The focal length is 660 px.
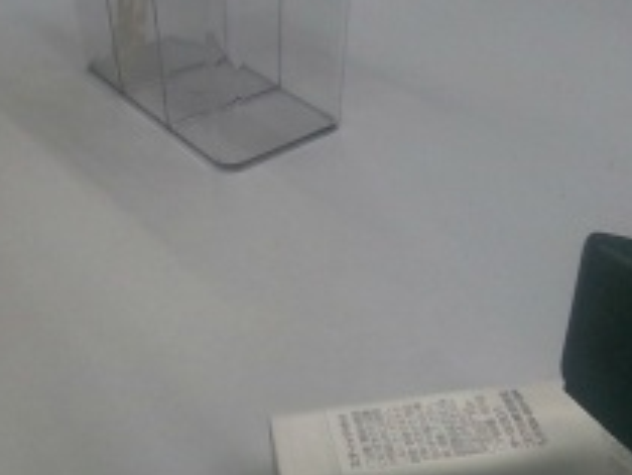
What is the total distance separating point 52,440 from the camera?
152 mm

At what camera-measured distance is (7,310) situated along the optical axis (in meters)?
0.183

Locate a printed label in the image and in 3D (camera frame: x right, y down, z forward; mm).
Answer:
[439, 449], at (23, 41, 137)

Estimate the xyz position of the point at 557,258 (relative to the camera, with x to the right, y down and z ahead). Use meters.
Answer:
(0.072, 0.006, 0.217)

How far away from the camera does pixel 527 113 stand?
0.289 metres

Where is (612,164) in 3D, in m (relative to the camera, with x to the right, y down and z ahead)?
(0.105, -0.027, 0.260)

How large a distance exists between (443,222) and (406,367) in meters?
0.065

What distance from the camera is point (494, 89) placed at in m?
0.304

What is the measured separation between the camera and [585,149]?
0.268 m

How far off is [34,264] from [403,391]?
0.387 ft

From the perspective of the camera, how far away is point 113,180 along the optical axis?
0.237 metres

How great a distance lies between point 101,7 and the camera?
0.267 metres

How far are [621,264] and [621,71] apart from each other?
0.262 m

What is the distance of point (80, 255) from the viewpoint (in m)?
0.204

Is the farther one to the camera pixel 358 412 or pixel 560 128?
pixel 560 128

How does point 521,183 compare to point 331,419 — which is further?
point 521,183

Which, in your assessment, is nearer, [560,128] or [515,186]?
[515,186]

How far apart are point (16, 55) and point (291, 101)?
168mm

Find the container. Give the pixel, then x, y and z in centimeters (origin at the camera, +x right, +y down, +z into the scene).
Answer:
(216,7), at (-3.2, -7.3, 20.5)
